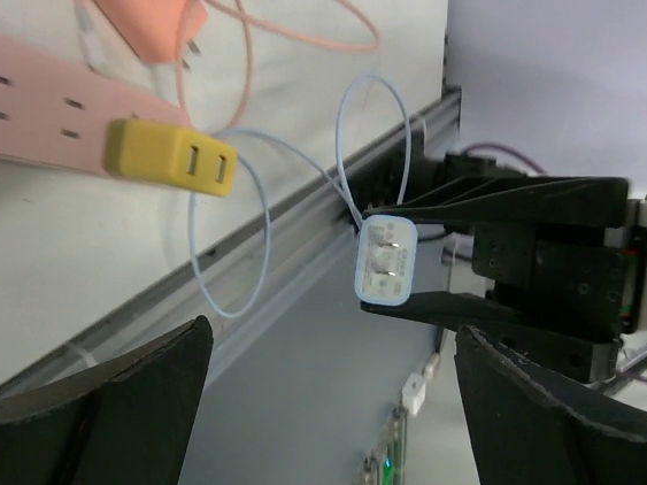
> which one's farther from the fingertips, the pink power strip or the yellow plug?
the pink power strip
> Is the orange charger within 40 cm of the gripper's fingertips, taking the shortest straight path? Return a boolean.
true
